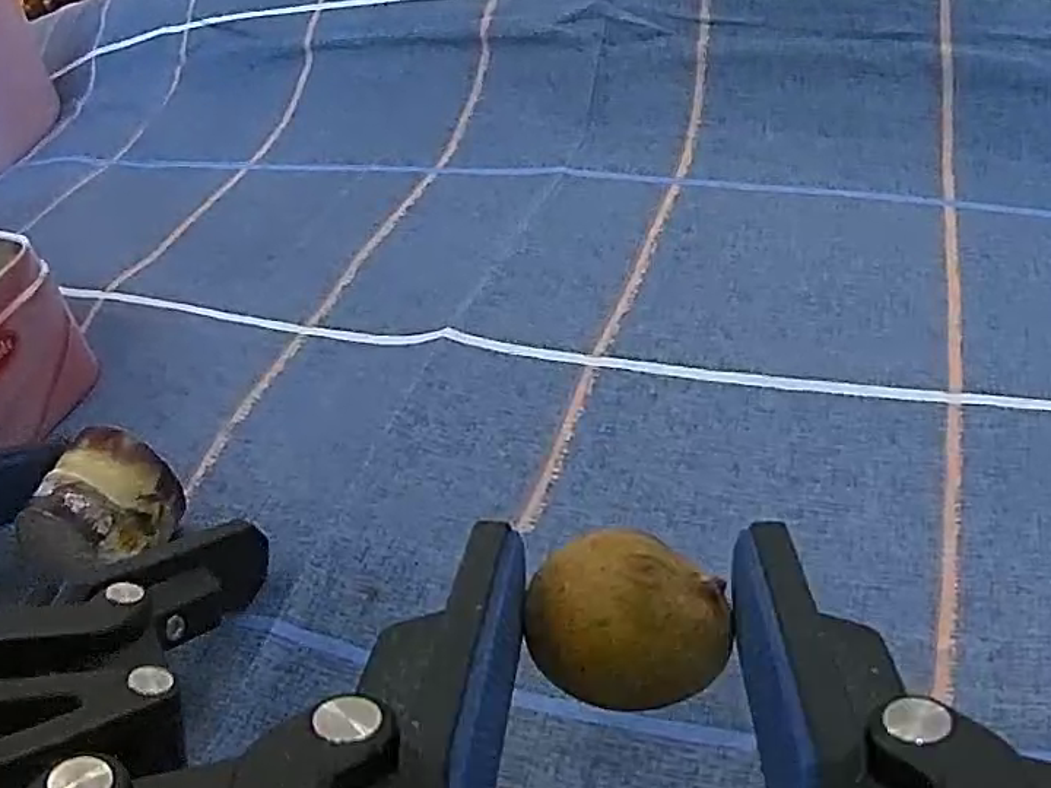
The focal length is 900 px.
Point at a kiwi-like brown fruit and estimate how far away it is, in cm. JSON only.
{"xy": [629, 625], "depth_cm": 10.8}
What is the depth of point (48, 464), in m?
0.178
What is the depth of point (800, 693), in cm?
8.2
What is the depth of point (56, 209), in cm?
33.8
